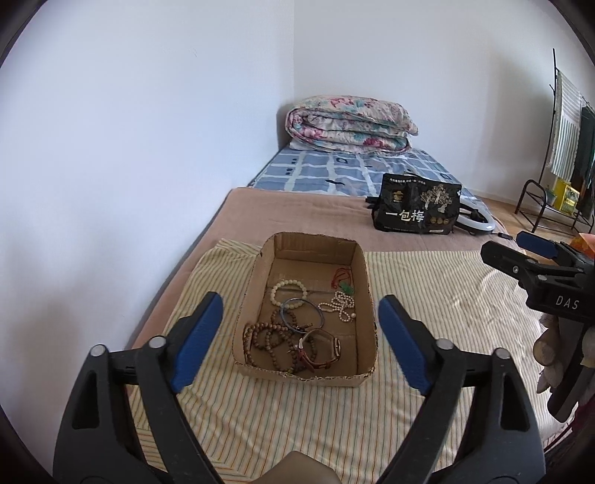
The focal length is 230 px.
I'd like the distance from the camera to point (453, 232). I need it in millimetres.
561 mm
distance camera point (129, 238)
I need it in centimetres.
30 cm
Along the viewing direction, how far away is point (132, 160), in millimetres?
287 mm
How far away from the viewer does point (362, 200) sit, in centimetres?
69 cm
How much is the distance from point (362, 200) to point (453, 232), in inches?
12 in
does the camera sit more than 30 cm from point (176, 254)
Yes
